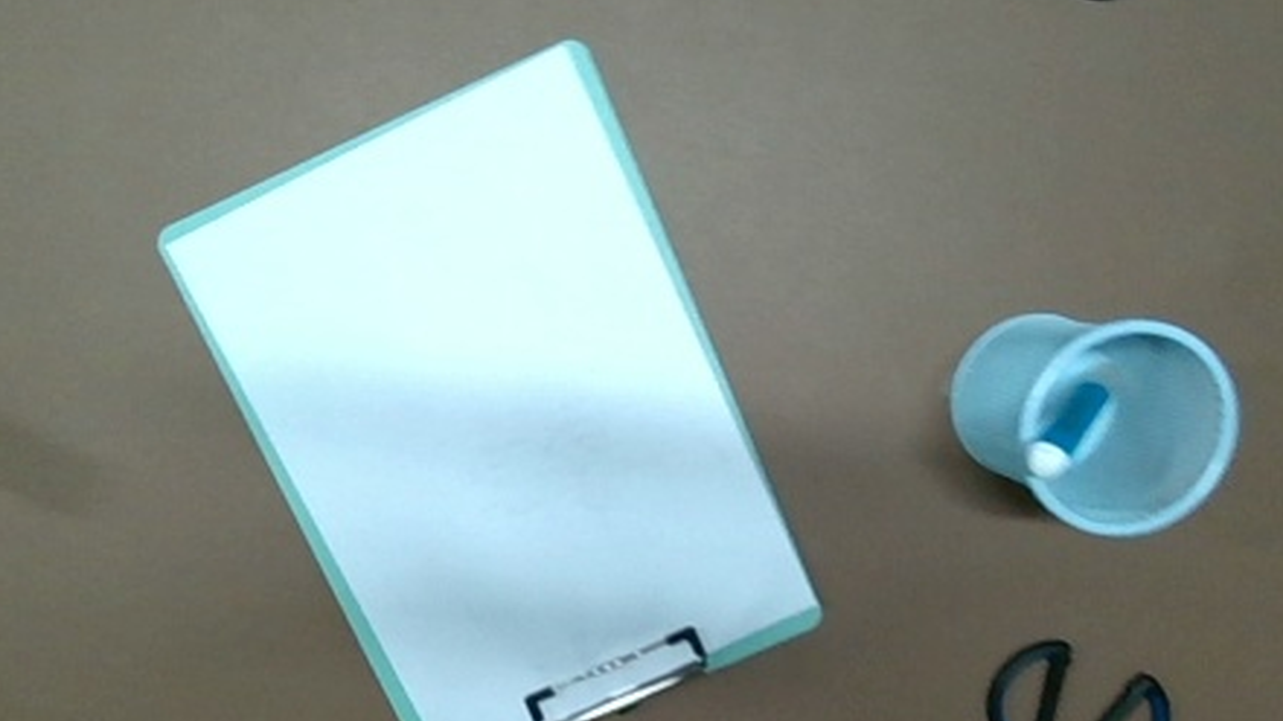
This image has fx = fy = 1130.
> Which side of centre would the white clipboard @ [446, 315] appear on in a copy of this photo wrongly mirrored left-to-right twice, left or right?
left
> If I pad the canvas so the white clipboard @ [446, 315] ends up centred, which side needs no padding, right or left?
right
